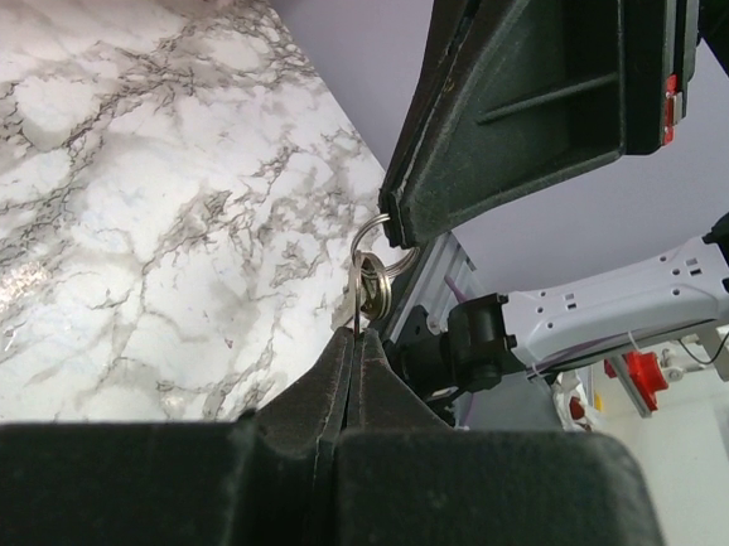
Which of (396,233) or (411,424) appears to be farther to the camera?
(396,233)

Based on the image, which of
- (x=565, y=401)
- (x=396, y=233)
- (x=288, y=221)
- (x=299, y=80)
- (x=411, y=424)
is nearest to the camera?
(x=411, y=424)

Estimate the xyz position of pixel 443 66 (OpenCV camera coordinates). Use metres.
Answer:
(0.020, -0.053, 0.127)

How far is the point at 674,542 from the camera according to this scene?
2.001 m

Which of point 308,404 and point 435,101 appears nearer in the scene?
point 308,404

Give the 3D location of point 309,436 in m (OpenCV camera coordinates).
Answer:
(-0.008, 0.024, 0.073)

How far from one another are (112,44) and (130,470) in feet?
1.661

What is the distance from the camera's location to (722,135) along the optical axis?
597mm

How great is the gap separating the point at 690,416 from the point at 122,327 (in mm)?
2863

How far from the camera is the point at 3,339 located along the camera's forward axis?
0.968 feet

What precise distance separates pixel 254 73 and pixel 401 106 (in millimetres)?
229

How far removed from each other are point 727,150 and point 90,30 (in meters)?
0.714

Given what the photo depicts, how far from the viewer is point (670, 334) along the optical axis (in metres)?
0.440

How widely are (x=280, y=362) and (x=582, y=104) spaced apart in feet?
1.184

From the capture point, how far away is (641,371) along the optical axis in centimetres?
133.7

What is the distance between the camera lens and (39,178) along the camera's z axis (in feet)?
1.143

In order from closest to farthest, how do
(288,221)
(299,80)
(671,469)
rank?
1. (288,221)
2. (299,80)
3. (671,469)

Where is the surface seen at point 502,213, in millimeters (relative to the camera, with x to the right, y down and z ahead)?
(217, -93, 770)

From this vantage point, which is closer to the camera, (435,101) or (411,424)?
(411,424)

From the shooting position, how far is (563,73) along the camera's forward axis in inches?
5.64

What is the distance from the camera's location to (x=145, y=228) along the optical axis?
1.301 ft

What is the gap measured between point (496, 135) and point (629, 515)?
115mm

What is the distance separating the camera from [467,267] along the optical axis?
0.821 m
